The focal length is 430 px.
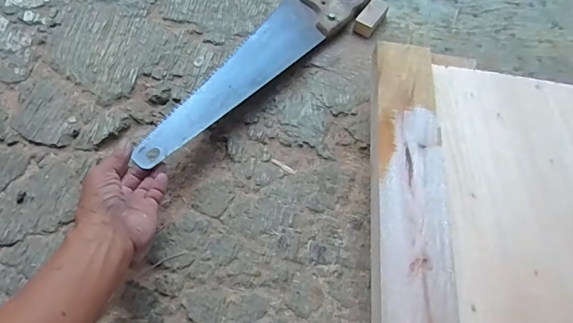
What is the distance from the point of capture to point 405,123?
20.57 inches

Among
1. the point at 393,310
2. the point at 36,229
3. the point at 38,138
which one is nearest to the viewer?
the point at 393,310

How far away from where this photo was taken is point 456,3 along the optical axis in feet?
2.553

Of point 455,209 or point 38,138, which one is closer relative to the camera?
point 455,209

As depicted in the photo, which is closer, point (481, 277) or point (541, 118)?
point (481, 277)

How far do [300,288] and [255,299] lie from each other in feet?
0.180

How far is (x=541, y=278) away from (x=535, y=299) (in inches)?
1.02

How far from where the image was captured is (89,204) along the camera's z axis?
401 millimetres

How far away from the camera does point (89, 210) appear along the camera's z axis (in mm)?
397

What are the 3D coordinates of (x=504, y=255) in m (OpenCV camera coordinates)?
(0.225, 0.098, 0.484)

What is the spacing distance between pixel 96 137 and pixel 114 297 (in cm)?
22.4

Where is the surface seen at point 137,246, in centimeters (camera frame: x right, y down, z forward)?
(-14.5, 8.3, 41.1)

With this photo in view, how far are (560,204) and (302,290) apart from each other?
1.015ft

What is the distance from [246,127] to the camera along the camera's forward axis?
2.032 ft

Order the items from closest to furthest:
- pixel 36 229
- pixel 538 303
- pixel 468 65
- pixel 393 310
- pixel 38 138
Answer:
pixel 393 310 → pixel 538 303 → pixel 36 229 → pixel 38 138 → pixel 468 65

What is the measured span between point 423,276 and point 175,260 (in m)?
0.276

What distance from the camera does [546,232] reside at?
50.8cm

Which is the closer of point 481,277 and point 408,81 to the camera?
point 481,277

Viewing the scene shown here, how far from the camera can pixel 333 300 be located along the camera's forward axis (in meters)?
0.511

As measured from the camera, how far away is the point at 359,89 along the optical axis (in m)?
0.665

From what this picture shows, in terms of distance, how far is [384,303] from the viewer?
41.4 centimetres

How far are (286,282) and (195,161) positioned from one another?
0.680 ft

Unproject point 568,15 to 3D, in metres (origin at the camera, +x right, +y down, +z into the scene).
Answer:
(0.479, -0.250, 0.792)
